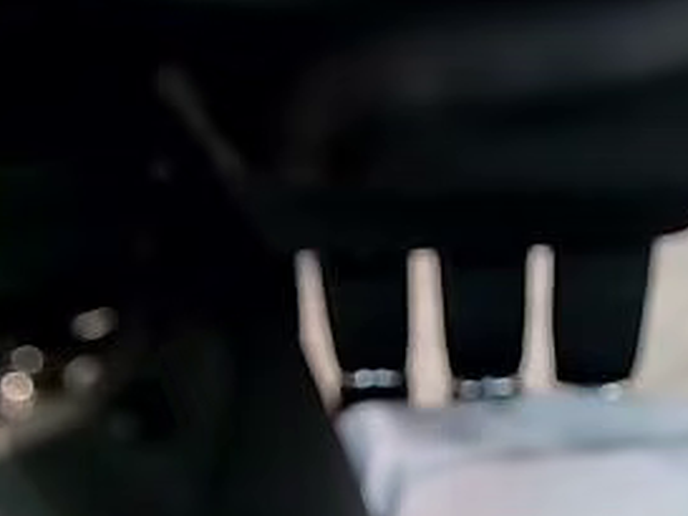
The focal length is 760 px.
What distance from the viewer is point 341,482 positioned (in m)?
0.076

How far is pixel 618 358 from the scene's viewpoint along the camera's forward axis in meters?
0.125

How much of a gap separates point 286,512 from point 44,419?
0.071 feet

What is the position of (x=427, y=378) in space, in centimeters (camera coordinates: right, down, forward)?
(1.5, 2.2, 13.8)

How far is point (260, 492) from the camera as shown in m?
0.069

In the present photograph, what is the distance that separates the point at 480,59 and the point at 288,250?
0.081 feet

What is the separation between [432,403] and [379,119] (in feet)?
0.251

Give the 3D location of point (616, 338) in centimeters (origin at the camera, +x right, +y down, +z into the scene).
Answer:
(4.6, 1.3, 12.3)

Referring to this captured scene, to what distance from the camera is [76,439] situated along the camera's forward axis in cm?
6.5

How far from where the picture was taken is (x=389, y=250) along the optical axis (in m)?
0.075

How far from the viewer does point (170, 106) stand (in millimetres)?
64

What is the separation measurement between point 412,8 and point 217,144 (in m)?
0.019

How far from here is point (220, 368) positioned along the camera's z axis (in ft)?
0.222

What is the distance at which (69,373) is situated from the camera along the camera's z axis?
2.60 inches

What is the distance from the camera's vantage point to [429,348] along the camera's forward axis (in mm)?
146

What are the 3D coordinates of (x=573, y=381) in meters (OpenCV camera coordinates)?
(0.040, 0.021, 0.127)
